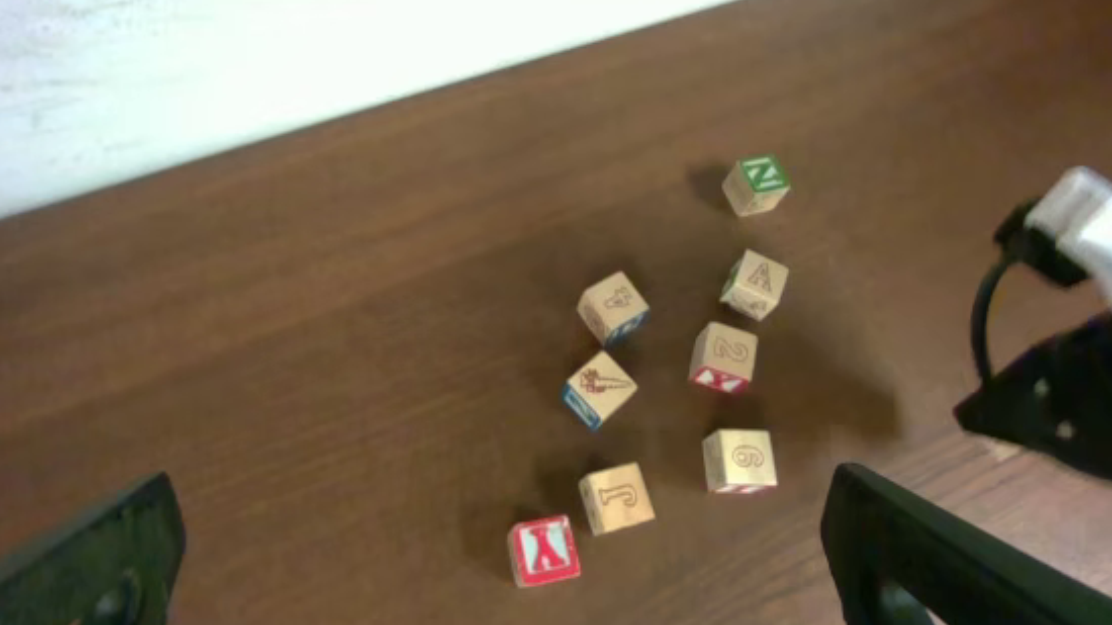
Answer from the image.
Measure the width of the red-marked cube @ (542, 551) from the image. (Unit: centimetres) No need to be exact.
3 centimetres
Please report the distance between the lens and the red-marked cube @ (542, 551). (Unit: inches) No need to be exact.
13 inches
